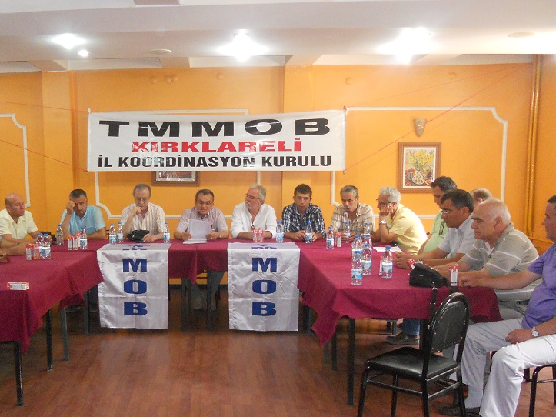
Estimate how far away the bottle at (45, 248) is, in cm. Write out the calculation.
Endpoints: (45, 233), (44, 259)
Real size ≈ 22.4 cm
Size in pixels = √((45 - 44)² + (259 - 233)²) = 26 px
Focal length ≈ 600 px
Depth = focal length × real size / size in pixels = 600 × 22.4 / 26 = 516.9 cm
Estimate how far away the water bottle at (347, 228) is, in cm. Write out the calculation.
Endpoints: (347, 217), (346, 240)
Real size ≈ 22.9 cm
Size in pixels = √((347 - 346)² + (240 - 217)²) = 23 px
Depth = focal length × real size / size in pixels = 600 × 22.9 / 23 = 597.4 cm
